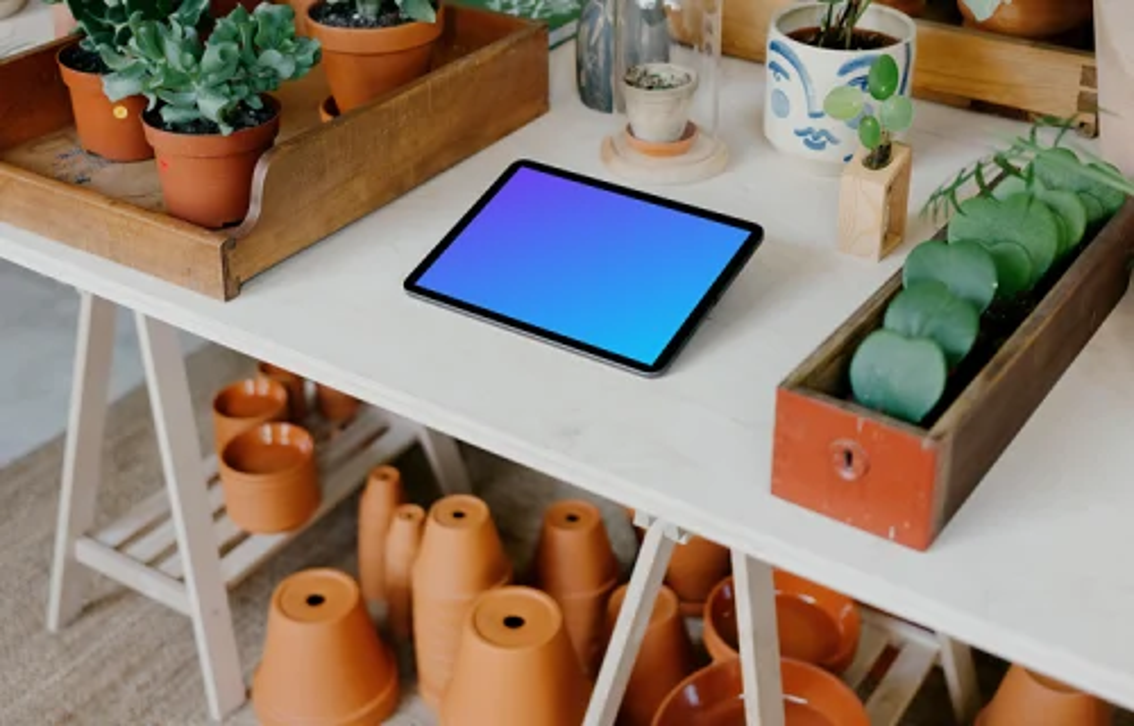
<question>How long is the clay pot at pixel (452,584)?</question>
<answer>0.6 feet</answer>
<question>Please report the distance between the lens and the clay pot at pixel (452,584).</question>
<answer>6.7 feet</answer>
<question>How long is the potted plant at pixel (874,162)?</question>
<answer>0.5 feet</answer>
